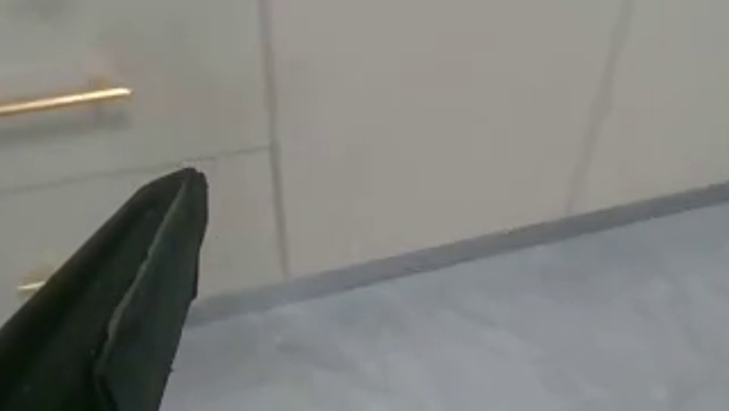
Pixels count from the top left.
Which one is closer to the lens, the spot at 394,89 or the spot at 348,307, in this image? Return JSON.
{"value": "spot at 394,89"}

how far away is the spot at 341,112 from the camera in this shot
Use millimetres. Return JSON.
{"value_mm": 836}

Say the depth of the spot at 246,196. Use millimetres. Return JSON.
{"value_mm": 878}

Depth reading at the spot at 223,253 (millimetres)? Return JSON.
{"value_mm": 936}

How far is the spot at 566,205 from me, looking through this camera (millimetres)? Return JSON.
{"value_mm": 1115}

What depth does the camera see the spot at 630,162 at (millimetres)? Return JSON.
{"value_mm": 1071}

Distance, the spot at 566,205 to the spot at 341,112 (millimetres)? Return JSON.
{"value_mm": 448}

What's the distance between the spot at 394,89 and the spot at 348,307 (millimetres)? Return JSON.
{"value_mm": 328}

